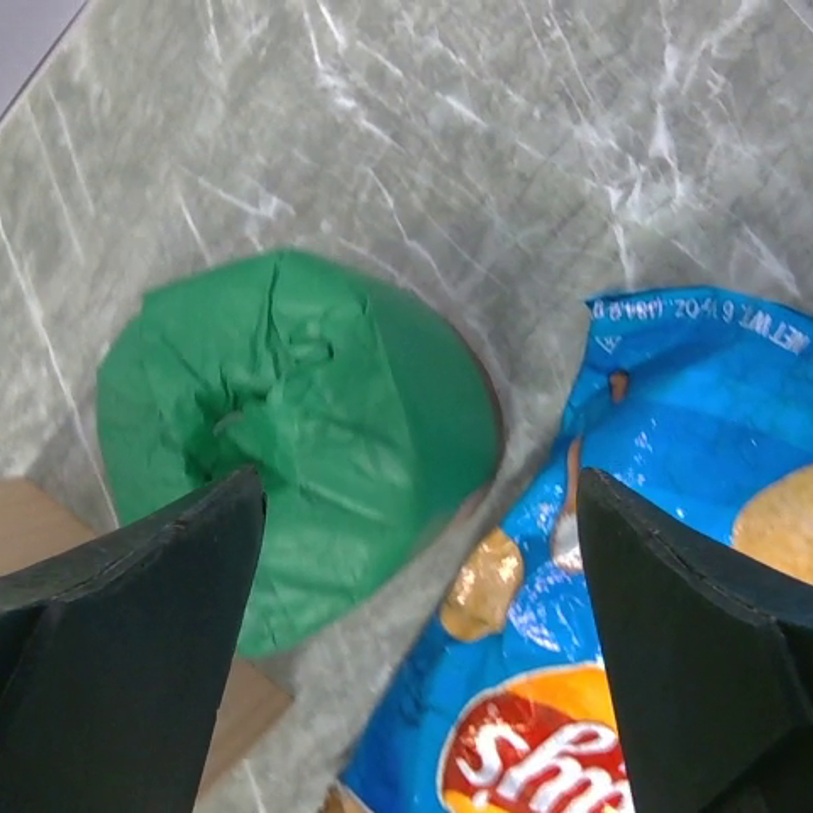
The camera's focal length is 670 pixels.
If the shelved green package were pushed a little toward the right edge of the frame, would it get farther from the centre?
no
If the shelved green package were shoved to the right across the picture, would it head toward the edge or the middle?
the middle
